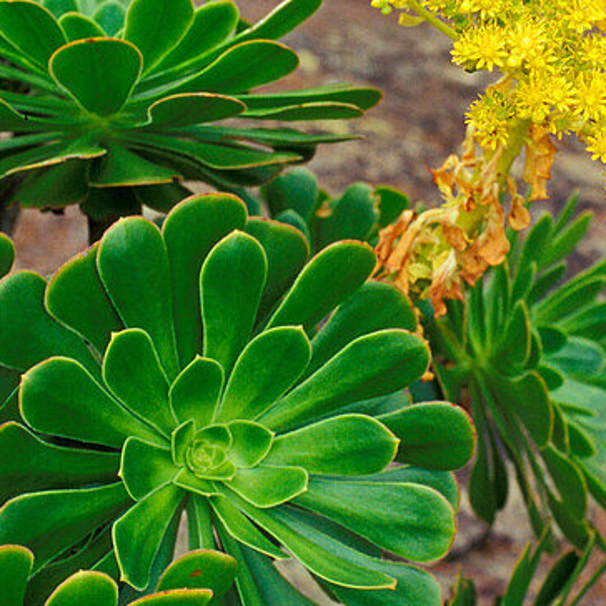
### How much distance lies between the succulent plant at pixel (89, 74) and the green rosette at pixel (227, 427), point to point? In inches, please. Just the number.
5.5

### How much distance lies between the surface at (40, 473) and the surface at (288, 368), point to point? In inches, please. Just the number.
3.5

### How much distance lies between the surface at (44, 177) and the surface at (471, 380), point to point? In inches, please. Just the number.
8.2

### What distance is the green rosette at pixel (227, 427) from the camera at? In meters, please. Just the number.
0.490

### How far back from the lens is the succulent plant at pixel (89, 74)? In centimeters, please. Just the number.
52.3

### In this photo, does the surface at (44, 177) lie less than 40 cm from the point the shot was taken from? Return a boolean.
False

